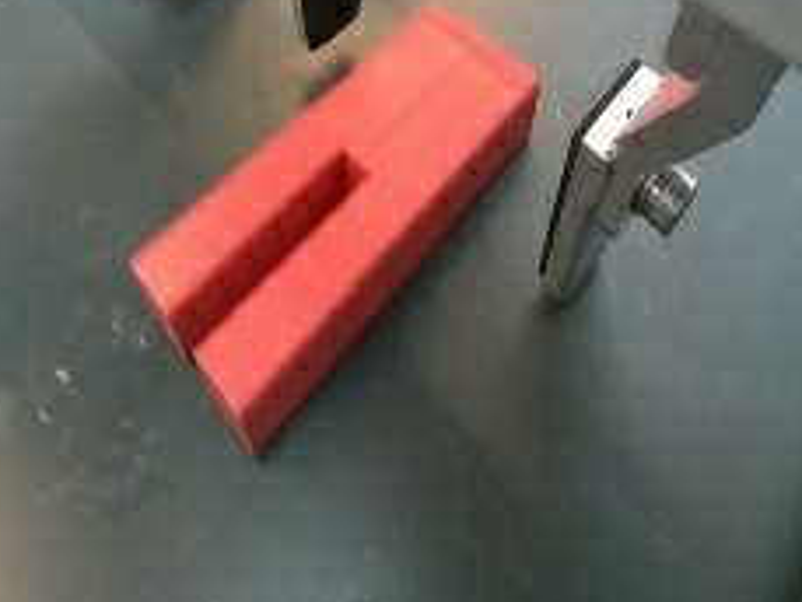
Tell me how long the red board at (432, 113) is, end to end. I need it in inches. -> 3.9
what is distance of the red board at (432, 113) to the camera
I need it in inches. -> 5.5
